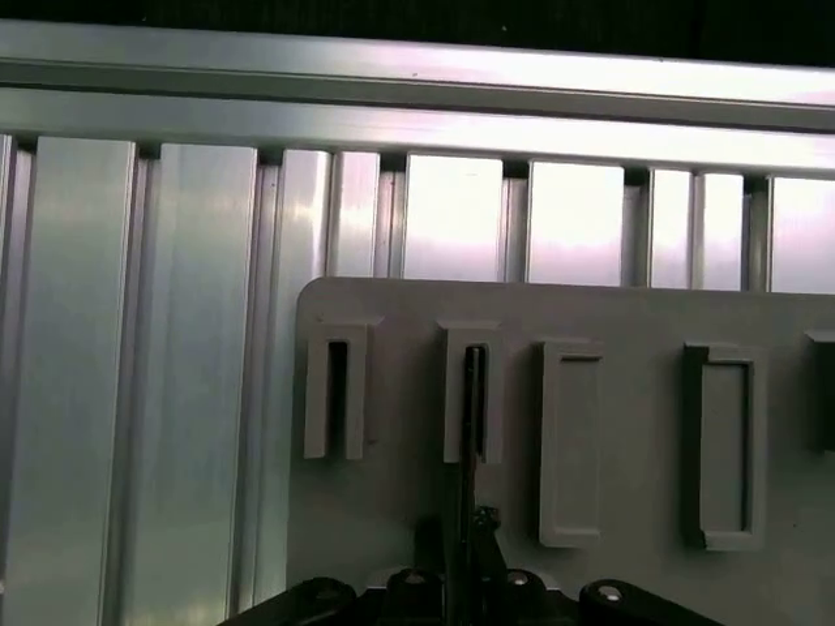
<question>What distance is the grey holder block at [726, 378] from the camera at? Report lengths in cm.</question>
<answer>15.0</answer>
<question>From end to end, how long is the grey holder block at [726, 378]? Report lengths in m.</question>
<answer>0.059</answer>
